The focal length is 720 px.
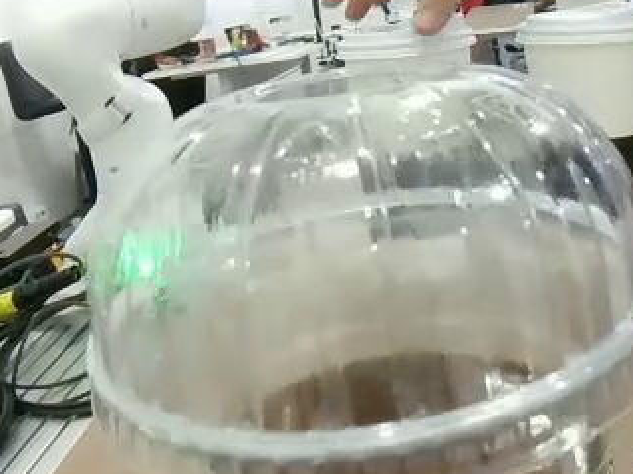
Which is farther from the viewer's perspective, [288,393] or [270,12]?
[270,12]

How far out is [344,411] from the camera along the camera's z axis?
0.083 metres

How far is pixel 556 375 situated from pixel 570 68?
1.172 ft

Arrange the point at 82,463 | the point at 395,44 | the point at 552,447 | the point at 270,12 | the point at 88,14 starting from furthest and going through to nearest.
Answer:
the point at 270,12 > the point at 88,14 > the point at 395,44 > the point at 82,463 > the point at 552,447

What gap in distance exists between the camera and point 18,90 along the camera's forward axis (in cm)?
288.3

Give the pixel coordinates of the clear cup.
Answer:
(379, 278)

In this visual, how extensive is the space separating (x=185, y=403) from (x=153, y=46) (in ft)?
2.646

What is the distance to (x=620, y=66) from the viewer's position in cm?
38.8

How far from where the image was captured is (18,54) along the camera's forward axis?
2.504 ft

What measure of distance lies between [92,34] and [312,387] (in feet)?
2.519

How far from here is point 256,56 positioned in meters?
2.363

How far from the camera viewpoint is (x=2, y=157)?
3.217 meters

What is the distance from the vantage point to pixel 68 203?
145.09 inches

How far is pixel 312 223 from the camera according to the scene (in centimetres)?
9.0

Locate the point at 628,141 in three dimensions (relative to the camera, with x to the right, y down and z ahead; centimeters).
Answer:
(18.8, -6.0, 40.8)

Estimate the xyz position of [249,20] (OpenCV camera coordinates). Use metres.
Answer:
(-0.250, -0.748, 2.432)

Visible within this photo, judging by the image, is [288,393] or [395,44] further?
[395,44]
